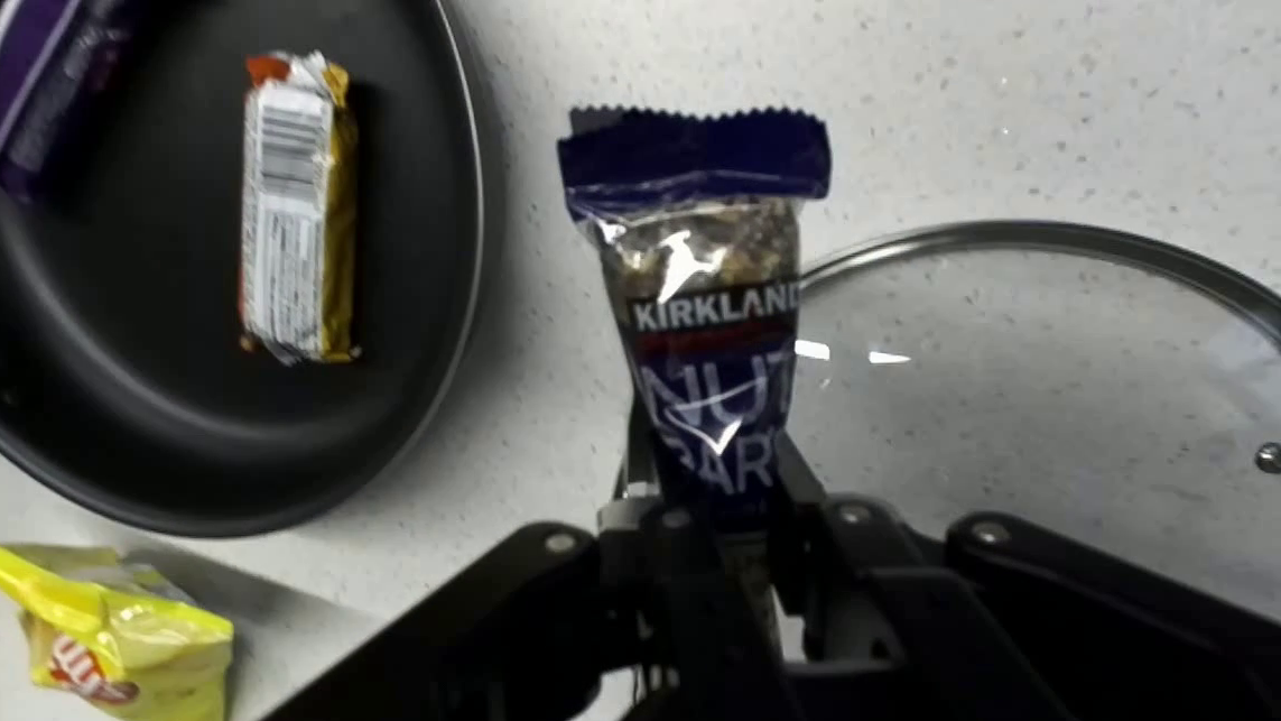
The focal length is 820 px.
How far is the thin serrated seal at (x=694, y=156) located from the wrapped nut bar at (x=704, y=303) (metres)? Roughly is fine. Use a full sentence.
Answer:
The wrapped nut bar at (x=704, y=303) lies at a distance from the thin serrated seal at (x=694, y=156) of about 0.02 metres.
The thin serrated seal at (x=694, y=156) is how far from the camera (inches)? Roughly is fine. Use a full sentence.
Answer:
In camera coordinates, the thin serrated seal at (x=694, y=156) has a depth of 5 inches.
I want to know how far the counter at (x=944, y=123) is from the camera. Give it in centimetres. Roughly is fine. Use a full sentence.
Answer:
The estimated depth of the counter at (x=944, y=123) from the camera is 28 centimetres.
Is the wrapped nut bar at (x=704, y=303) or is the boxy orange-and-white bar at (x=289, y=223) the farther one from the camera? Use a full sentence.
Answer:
Seen from the camera, of the wrapped nut bar at (x=704, y=303) and the boxy orange-and-white bar at (x=289, y=223) the further one is the boxy orange-and-white bar.
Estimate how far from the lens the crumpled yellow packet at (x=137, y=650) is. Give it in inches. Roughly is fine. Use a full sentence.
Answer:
In camera coordinates, the crumpled yellow packet at (x=137, y=650) has a depth of 14 inches.
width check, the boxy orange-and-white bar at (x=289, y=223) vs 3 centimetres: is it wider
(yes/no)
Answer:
yes
